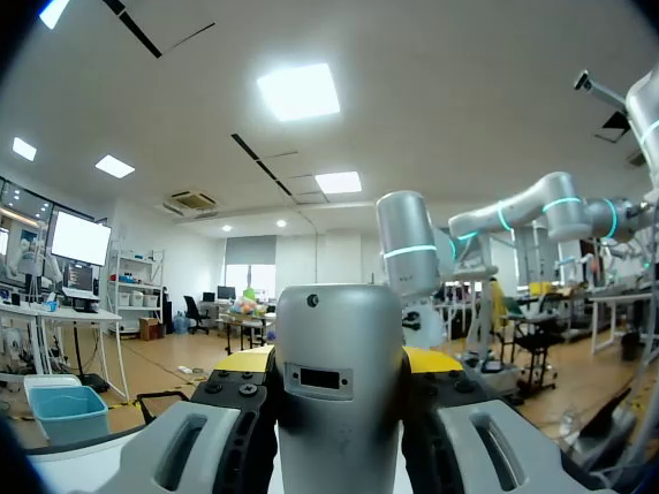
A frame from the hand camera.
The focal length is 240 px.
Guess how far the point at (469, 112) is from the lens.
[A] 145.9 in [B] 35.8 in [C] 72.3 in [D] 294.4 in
[C]
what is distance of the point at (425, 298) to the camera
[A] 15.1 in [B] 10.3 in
[A]
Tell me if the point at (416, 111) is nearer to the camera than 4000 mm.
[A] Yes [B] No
[A]
